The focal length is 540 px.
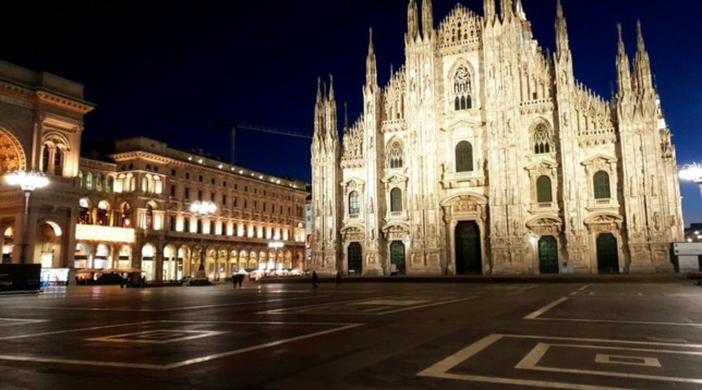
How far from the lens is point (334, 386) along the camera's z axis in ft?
18.5

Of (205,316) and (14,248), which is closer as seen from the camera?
(205,316)

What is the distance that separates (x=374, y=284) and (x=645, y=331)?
28.1 meters

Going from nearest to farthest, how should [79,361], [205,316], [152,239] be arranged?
1. [79,361]
2. [205,316]
3. [152,239]

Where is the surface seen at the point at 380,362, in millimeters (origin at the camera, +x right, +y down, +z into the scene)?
(384, 2143, 6973)

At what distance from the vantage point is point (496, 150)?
45469 millimetres

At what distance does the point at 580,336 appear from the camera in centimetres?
941

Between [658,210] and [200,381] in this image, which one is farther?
[658,210]

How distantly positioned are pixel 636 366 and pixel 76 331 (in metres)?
9.67

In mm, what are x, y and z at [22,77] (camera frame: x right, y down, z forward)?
(-27242, -9713, 45125)

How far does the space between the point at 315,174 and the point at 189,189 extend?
80.2 ft

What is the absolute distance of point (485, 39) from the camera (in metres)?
47.2

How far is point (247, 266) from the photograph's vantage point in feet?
256

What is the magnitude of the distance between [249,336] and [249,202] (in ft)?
232

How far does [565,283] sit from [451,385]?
3364 cm

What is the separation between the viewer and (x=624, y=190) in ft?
137

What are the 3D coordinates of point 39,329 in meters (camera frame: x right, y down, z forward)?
(-6.36, 2.75, 11.13)

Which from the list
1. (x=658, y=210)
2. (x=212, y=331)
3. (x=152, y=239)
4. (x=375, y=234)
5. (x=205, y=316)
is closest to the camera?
(x=212, y=331)

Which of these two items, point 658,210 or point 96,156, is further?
point 96,156

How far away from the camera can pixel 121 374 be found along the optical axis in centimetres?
621

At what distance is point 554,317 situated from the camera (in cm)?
1277

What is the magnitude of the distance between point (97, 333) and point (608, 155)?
1644 inches

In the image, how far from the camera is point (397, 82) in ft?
169
